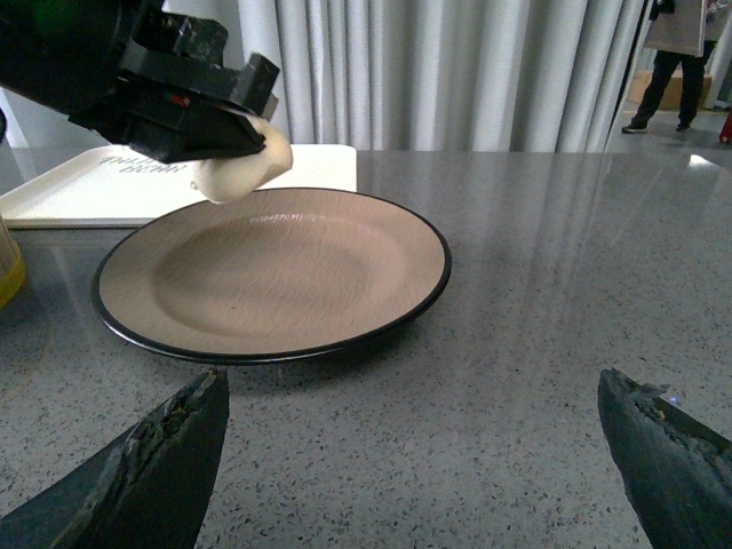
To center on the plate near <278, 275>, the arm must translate left.
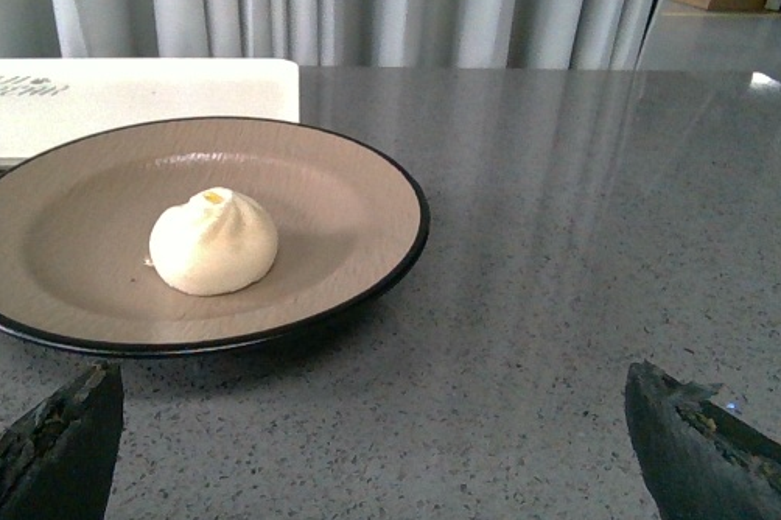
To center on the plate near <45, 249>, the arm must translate left.
